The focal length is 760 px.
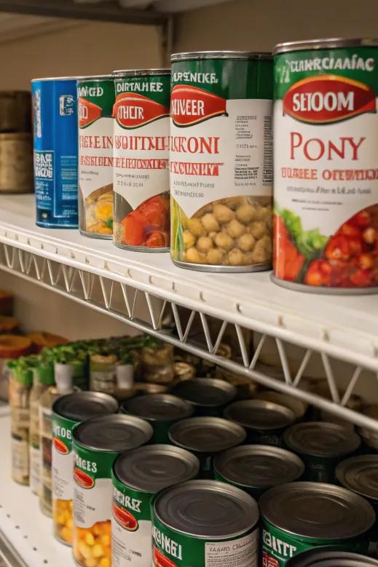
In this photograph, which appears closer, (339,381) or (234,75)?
(234,75)

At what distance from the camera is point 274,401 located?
3.46 ft

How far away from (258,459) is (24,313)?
1.34 m

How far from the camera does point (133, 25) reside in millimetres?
1473

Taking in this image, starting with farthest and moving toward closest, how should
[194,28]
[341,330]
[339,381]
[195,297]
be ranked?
1. [194,28]
2. [339,381]
3. [195,297]
4. [341,330]

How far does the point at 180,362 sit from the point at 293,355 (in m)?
0.19

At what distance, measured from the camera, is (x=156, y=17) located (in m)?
1.41

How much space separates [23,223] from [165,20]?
0.57 meters

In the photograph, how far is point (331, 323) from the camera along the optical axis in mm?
513

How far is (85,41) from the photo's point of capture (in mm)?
1649

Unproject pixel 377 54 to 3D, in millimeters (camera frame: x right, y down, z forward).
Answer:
(133, -163, 543)

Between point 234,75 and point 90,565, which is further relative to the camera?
point 90,565

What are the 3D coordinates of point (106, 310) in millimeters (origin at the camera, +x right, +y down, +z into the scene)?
(-88, 28, 806)

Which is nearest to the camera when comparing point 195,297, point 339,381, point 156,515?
point 195,297

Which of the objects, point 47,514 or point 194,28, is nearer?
point 47,514

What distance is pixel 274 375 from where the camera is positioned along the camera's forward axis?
0.60 meters

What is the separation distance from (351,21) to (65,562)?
2.68 feet

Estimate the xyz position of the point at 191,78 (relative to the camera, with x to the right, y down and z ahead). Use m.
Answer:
(0.00, -0.18, 0.65)

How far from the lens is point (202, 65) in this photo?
647 mm

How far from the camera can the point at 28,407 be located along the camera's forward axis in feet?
4.08

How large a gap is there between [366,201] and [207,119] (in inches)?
6.6

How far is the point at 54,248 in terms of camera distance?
0.87 metres

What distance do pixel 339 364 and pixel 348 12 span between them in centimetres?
51
